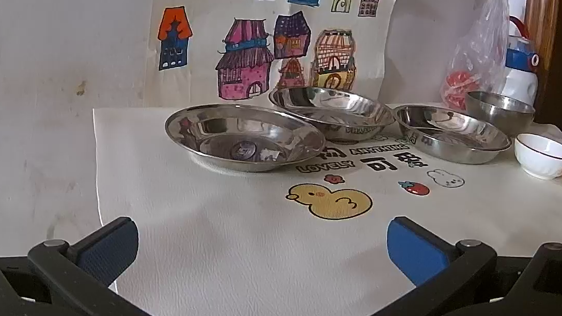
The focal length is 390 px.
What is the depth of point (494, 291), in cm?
8.2
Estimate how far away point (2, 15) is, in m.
0.37
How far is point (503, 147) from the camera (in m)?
0.40
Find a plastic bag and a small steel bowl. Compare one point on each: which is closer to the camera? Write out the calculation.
Plastic bag: at (478, 66), depth ≈ 59.4 cm
Small steel bowl: at (245, 138), depth ≈ 41.3 cm
Depths: 41.3 < 59.4
Closer: small steel bowl
